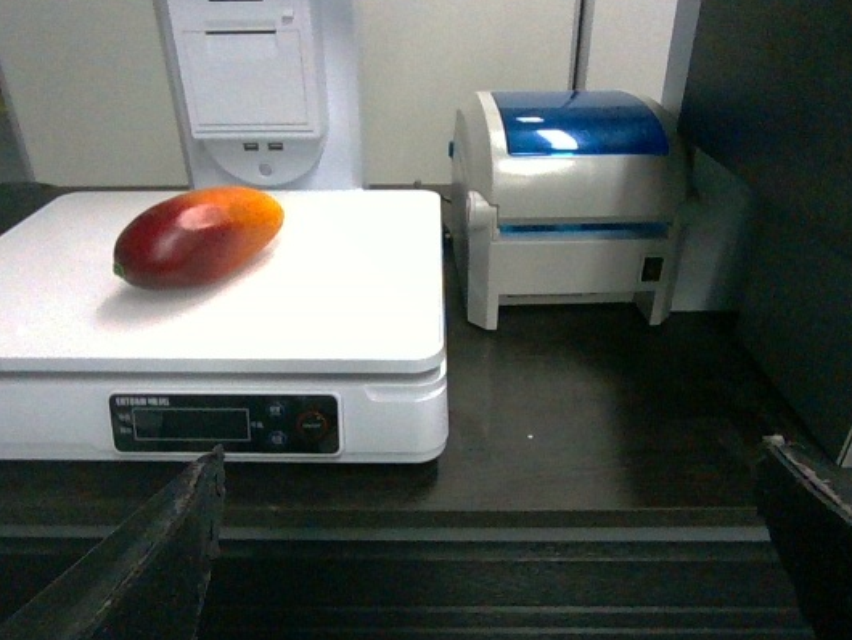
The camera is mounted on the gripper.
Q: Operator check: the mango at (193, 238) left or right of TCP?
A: left
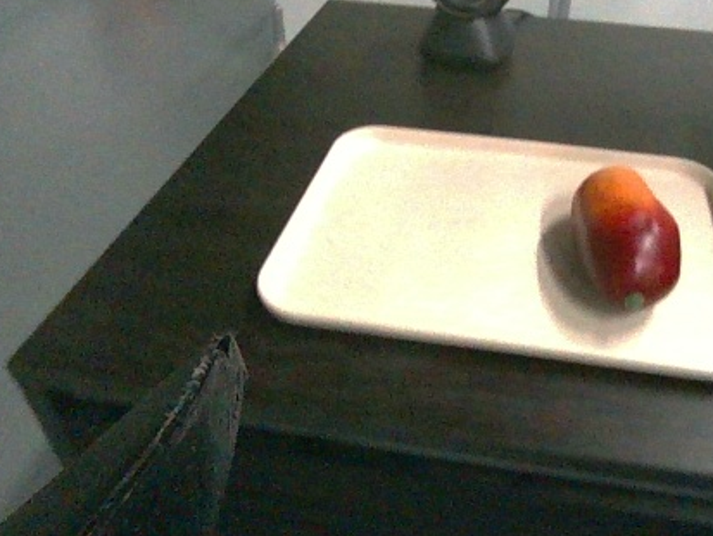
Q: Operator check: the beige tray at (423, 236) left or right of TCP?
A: left
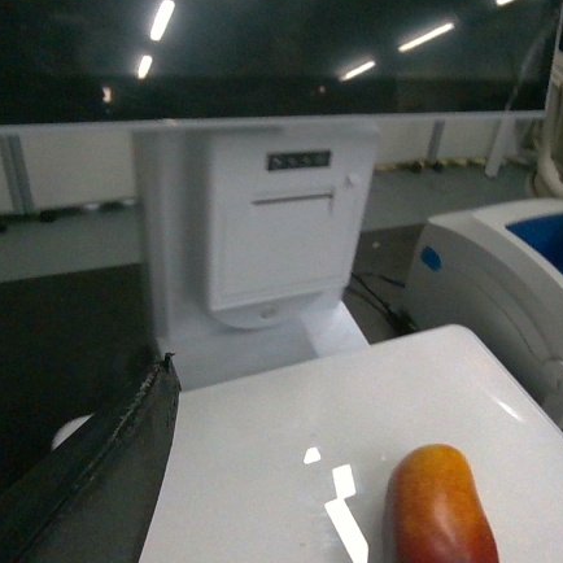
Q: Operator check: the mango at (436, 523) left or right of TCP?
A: right
